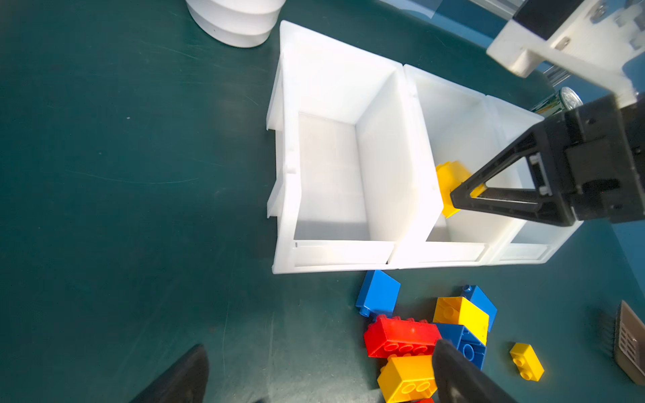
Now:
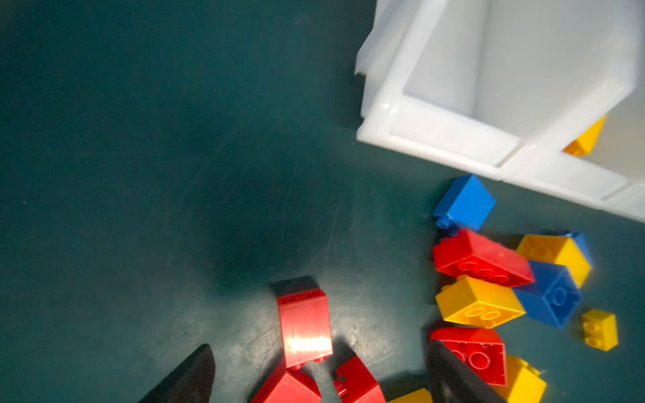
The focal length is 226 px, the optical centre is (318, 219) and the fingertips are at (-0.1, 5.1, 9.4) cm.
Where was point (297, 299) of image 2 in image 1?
out of view
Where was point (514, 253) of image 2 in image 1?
[425, 324]
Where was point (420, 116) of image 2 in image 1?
[314, 249]
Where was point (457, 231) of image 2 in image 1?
[376, 318]
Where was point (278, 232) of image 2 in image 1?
[220, 366]
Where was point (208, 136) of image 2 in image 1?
[148, 299]
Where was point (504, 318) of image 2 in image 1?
[435, 386]
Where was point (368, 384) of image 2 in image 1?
out of view
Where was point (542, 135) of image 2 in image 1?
[403, 238]
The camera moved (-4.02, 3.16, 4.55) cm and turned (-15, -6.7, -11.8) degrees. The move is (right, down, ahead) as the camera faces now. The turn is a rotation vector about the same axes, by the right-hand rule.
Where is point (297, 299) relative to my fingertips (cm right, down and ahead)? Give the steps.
Match in image 1: out of view, so can't triangulate
Depth by eye ≈ 14.4 cm
Right of the camera ≈ -1.3 cm
Down from the camera ≈ 4.7 cm
Offset = (right, down, depth) - fingertips = (-1.3, 4.7, 14.4) - (-0.1, 5.1, 9.4) = (-1.2, -0.4, 5.0) cm
Is that point where the fingertips would close? no
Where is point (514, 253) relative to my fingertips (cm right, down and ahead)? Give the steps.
Match in image 1: (425, 324)
Lens distortion: small
With the camera's turn undone = (425, 324) rotated by (15, 6.7, 11.8) degrees = (430, 283)
Shift in x = 430 - 514 = -84 px
Pixels from centre = 430 - 318 = 112 px
Depth = (focal length · move right - pixels from centre · move ahead) / shift = (226 · (-4.02) - 112 · 4.55) / (-84) = (-908.52 - 509.6) / (-84) = -1418.12 / (-84) = 16.9 cm
Right of the camera ≈ 14.7 cm
Down from the camera ≈ 2.3 cm
Offset = (right, down, depth) - fingertips = (14.7, 2.3, 16.9) - (-0.1, 5.1, 9.4) = (14.8, -2.8, 7.5) cm
Is that point where the fingertips would close? no
